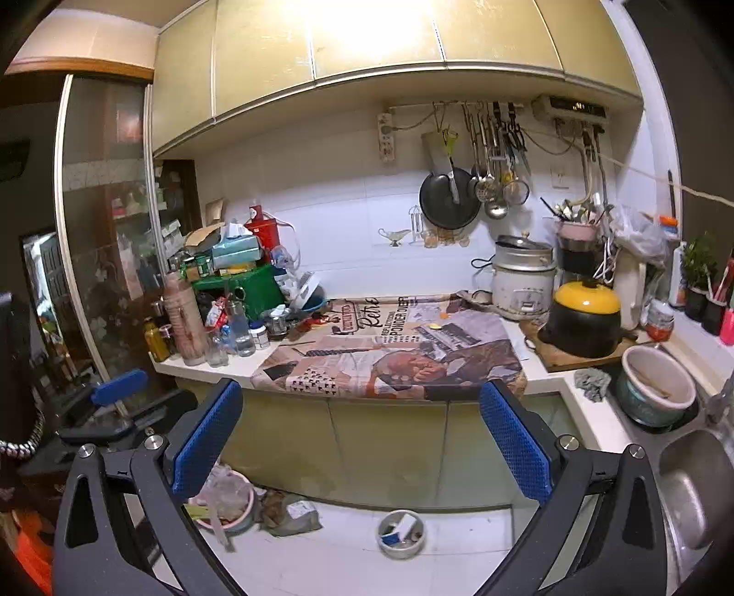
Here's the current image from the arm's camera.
Operator: Point to a crumpled grey bag, then give the depth in cm.
Robot: [291, 511], 91.3 cm
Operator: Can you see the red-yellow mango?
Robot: no
